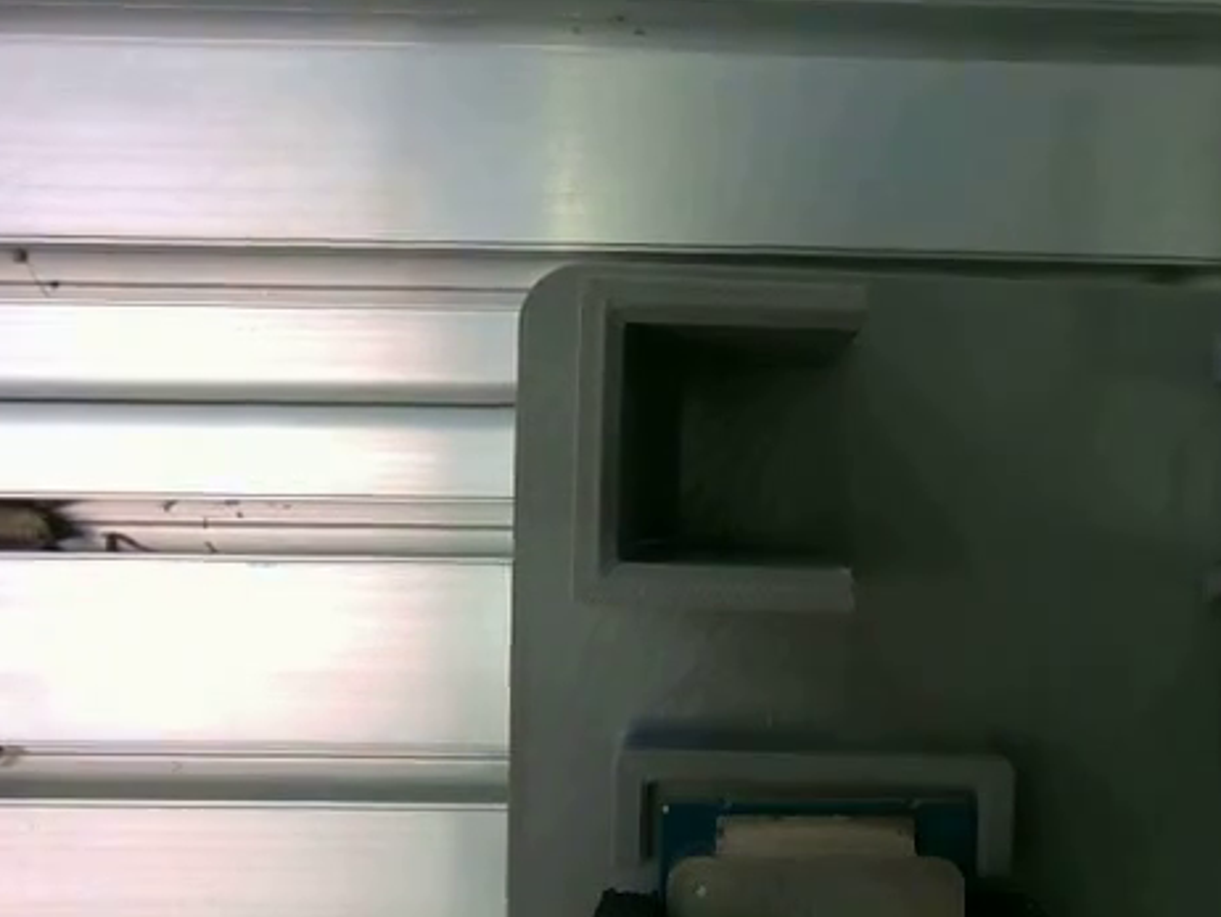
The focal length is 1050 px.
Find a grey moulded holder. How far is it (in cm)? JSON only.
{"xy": [714, 379], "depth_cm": 15.9}
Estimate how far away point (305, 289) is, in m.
0.163
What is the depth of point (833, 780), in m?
0.151
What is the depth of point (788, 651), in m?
0.161
